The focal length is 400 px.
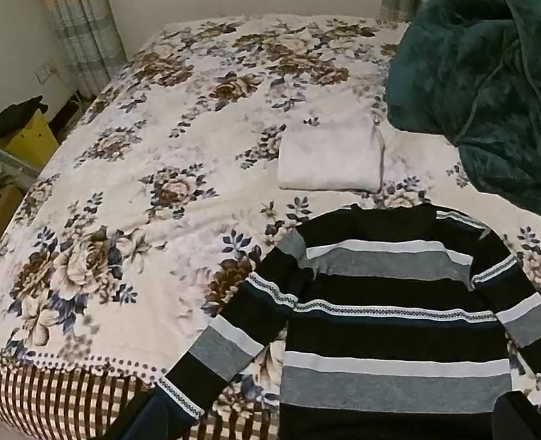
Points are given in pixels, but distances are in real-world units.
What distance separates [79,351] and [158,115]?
851mm

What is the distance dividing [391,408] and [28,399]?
2.652 feet

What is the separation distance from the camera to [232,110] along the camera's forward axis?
127.4 cm

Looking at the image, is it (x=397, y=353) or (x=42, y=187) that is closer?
(x=397, y=353)

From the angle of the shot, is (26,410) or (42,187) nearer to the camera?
(26,410)

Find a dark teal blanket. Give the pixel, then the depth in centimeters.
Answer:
(525, 97), 92.8 centimeters

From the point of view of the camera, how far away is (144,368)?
0.748m

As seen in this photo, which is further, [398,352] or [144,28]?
[144,28]

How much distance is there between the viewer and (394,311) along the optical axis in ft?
2.418

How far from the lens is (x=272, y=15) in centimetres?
170.8

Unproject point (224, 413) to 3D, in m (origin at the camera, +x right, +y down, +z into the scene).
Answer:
(-0.094, 0.351, 0.665)

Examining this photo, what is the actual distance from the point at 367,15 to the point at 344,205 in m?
1.351

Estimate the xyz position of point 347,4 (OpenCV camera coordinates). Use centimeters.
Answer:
(34.3, -110.5, 177.0)

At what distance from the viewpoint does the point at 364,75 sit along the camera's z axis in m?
1.287

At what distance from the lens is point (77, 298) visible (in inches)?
34.54

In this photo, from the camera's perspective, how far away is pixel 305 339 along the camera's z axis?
0.730m

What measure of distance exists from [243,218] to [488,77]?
0.822 meters

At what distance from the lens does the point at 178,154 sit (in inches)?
45.95

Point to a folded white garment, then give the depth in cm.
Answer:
(332, 156), 96.5 cm
